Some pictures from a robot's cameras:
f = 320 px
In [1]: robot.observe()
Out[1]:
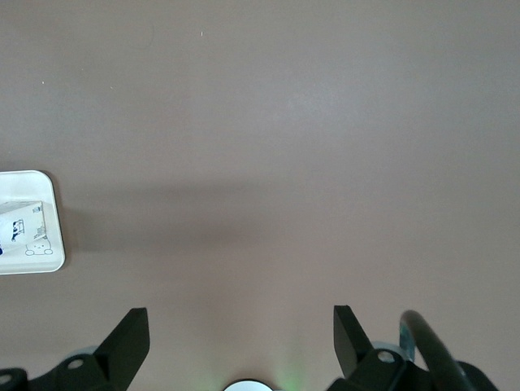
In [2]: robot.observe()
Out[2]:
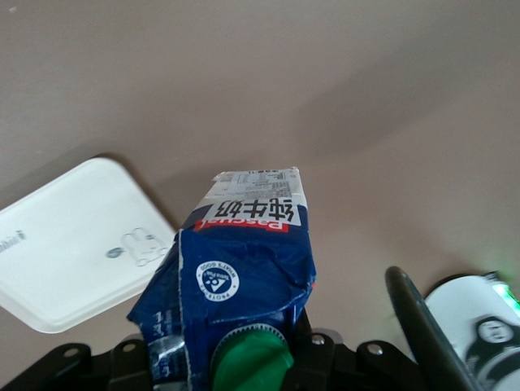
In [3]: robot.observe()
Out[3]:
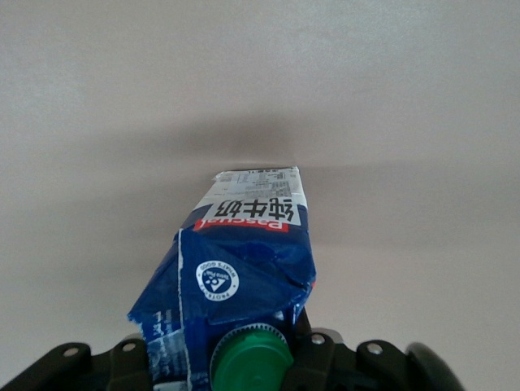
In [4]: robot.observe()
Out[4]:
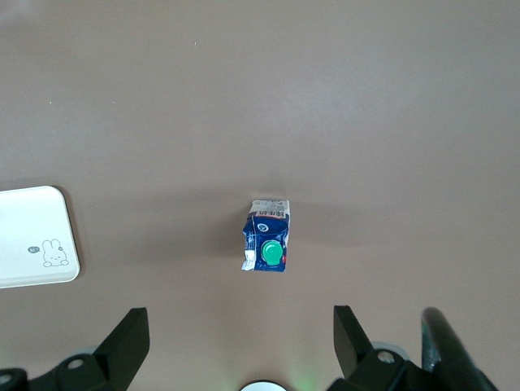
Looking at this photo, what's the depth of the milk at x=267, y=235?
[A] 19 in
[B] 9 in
[A]
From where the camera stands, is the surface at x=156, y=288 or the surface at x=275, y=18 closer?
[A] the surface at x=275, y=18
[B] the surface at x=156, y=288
[A]
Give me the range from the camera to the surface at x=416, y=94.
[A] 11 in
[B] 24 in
[B]
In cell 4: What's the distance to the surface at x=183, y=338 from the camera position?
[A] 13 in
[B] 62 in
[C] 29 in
[C]
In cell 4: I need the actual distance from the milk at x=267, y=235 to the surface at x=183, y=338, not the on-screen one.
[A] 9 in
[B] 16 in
[B]
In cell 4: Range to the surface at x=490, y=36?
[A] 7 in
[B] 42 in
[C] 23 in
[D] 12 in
[C]
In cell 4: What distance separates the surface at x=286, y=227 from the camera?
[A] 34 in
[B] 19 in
[B]
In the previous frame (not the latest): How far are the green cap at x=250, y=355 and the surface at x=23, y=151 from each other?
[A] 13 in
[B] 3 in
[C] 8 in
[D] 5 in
[A]
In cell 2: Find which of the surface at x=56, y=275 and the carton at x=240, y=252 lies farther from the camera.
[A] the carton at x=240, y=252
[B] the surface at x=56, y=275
[B]
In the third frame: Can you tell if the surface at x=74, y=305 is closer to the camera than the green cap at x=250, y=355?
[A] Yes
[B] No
[B]
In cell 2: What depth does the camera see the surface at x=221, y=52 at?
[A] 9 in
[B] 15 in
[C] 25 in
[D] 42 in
[B]
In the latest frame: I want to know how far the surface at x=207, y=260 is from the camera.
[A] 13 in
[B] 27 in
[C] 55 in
[B]
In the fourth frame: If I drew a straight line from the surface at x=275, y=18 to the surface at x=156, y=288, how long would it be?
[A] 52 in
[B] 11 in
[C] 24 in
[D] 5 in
[C]
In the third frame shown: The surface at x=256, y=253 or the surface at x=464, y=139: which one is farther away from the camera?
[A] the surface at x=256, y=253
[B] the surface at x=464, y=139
[B]
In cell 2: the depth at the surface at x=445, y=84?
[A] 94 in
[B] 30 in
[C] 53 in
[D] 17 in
[D]
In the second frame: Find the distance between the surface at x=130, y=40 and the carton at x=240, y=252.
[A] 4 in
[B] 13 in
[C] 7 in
[B]
